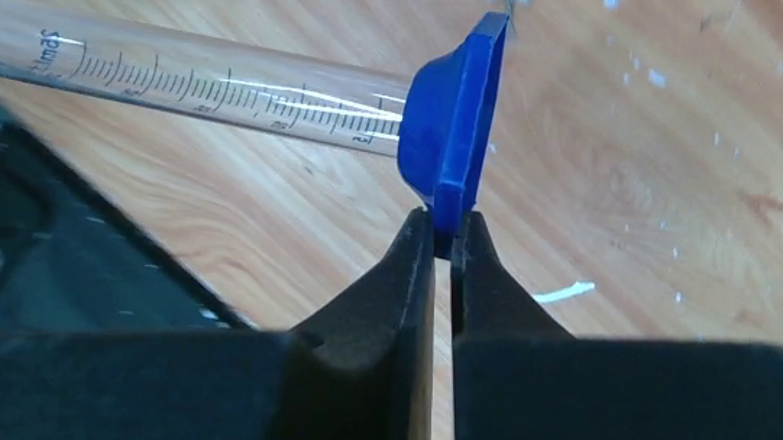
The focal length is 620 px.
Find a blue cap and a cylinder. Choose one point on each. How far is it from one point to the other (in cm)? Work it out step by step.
Blue cap: at (452, 93), depth ≈ 13.1 cm
Cylinder: at (248, 86), depth ≈ 14.8 cm
Gap in the image plane ≈ 4.9 cm
Depth gap = 14.8 − 13.1 = 1.7 cm
Distance = √(gap in the image plane² + depth gap²) = √(4.9² + 1.7²) = 5.2 cm
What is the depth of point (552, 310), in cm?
28.8
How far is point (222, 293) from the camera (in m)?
0.29
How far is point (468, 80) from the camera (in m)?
0.13
